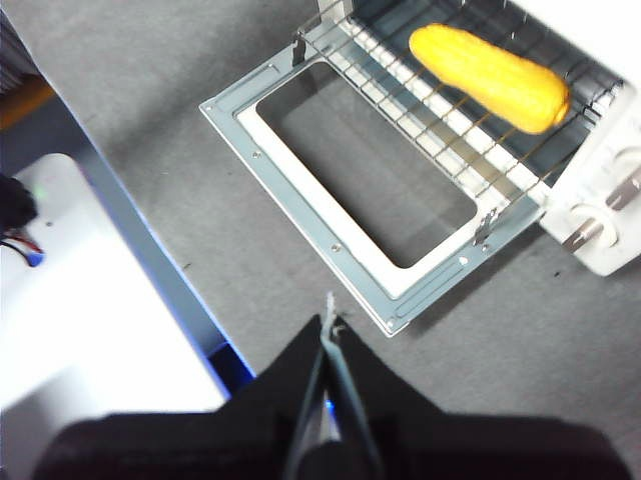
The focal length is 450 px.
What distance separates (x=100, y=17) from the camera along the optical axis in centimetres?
55.9

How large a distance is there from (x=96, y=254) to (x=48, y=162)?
0.430 ft

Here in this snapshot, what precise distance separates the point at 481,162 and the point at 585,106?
12.2 centimetres

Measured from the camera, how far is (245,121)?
0.431m

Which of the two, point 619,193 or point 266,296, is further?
point 266,296

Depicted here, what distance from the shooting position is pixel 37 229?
18.13 inches

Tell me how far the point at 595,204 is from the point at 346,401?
0.273 metres

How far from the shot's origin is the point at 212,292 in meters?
0.418

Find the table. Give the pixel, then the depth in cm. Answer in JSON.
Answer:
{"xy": [151, 60], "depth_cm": 52.3}

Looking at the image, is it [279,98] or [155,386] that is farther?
[279,98]

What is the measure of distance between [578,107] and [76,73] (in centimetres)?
54.2

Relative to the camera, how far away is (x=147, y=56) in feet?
1.726

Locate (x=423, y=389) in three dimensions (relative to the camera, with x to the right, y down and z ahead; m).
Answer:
(0.077, 0.123, 0.367)

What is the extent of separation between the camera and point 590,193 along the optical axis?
0.972 feet

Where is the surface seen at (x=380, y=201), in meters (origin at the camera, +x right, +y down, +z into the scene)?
(0.049, -0.035, 0.429)

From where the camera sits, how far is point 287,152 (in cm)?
41.5

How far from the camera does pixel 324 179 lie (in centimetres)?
44.5
